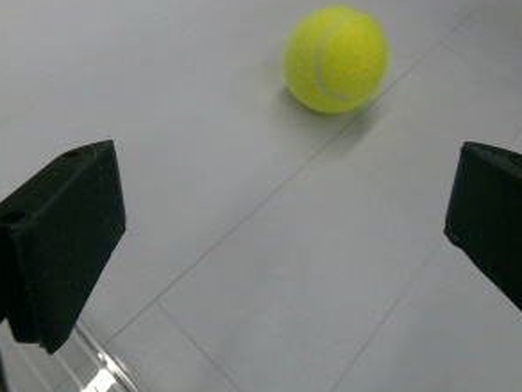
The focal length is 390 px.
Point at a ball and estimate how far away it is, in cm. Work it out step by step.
Pixel: (336, 59)
Endpoints: (335, 6), (335, 113)
Apparent span = 113 - 6 = 107 px
Real span ≈ 6.4 cm
Distance = focal length · real span / apparent span = 390 · 6.4 / 107 = 23.3 cm
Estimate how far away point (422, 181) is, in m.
0.252
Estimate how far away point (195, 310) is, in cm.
19.5
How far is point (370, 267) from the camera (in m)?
0.217
